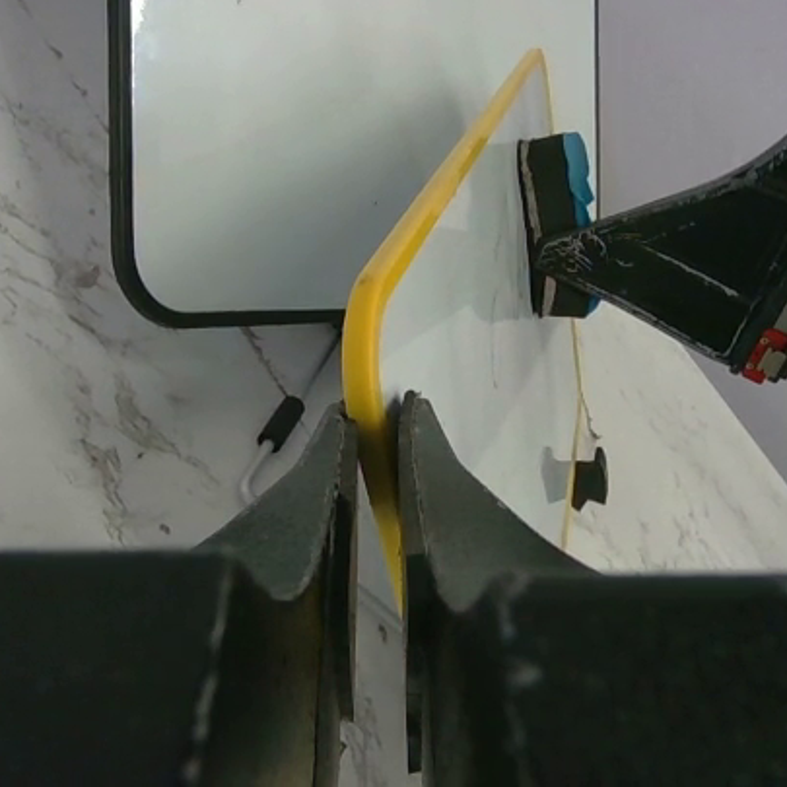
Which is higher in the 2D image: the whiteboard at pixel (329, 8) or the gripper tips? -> The whiteboard at pixel (329, 8).
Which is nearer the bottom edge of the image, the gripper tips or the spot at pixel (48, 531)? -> The spot at pixel (48, 531).
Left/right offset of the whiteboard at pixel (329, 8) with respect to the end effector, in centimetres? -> Left: 2.3 centimetres.
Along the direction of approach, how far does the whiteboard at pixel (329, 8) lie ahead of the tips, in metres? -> 0.220 metres.
